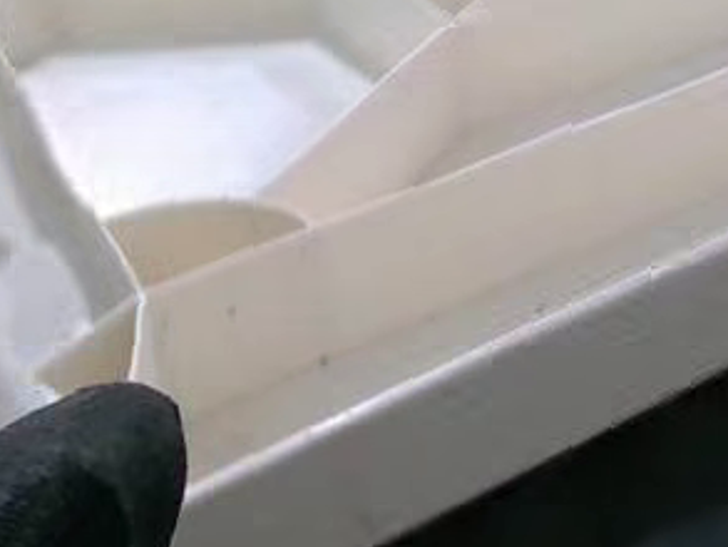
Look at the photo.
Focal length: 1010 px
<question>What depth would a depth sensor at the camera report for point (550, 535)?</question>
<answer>6.8 inches</answer>
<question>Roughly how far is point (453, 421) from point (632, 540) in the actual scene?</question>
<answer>1.6 inches</answer>
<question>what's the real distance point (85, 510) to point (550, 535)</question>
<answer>4.5 inches</answer>
